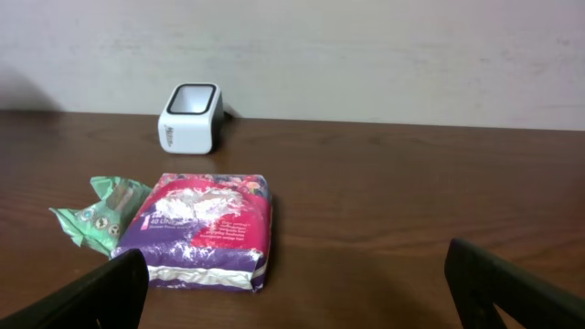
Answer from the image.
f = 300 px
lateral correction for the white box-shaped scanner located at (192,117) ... left
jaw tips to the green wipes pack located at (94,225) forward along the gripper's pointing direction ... 0.165 m
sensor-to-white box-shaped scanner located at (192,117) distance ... 0.469 m
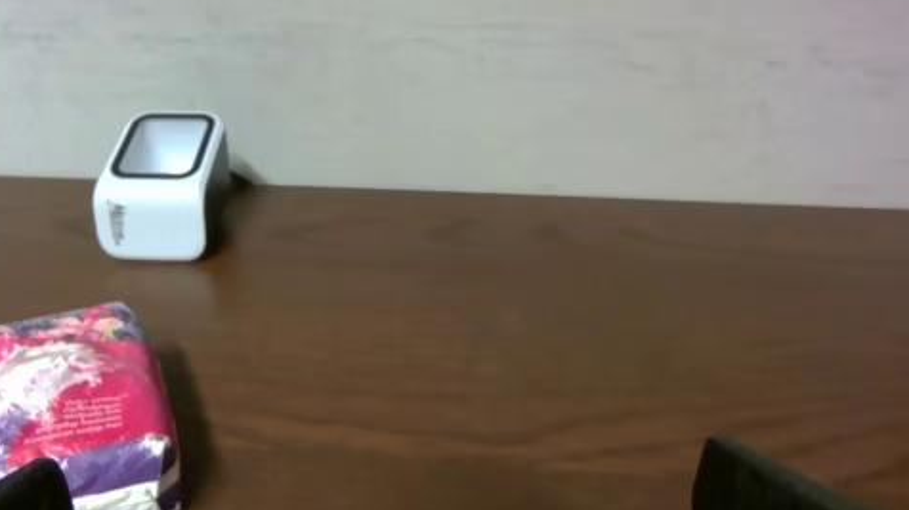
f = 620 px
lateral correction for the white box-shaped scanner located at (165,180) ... left
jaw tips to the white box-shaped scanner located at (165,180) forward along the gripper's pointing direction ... 0.386 m
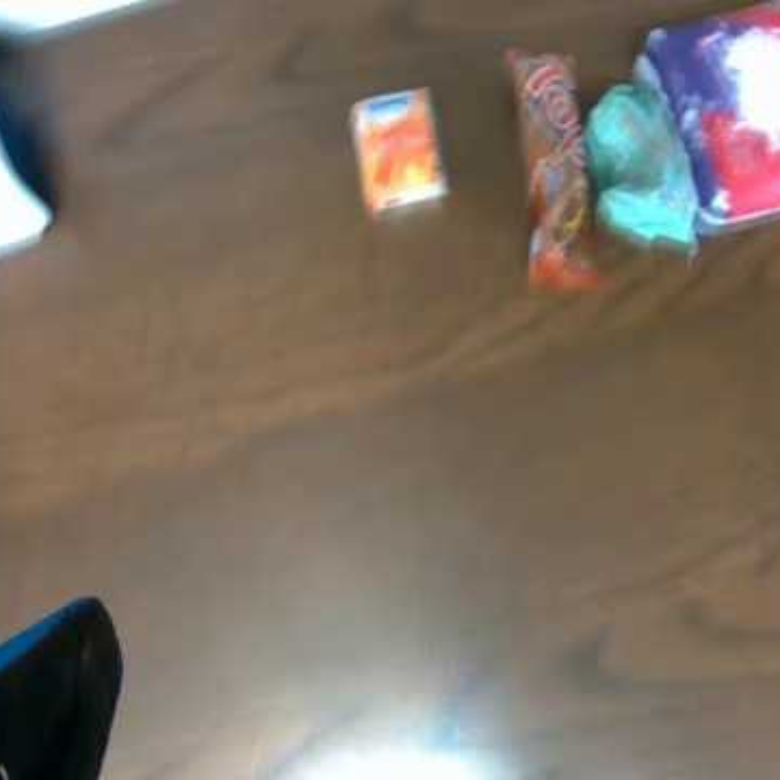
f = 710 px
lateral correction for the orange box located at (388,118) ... left
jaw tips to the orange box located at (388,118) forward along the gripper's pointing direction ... 0.439 m
